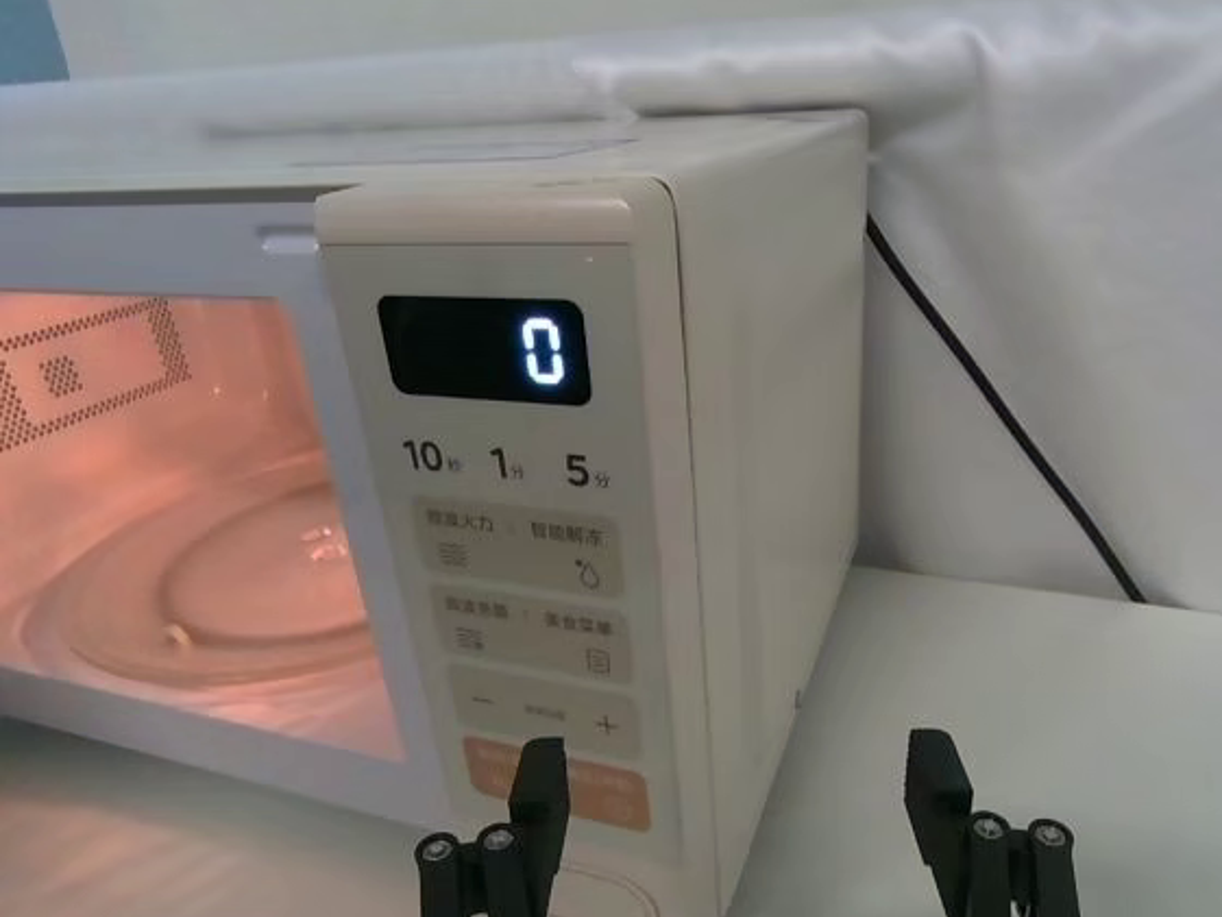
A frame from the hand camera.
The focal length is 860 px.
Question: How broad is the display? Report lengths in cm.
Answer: roughly 2.3 centimeters

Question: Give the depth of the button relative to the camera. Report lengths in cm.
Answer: It's 26.1 centimeters away.

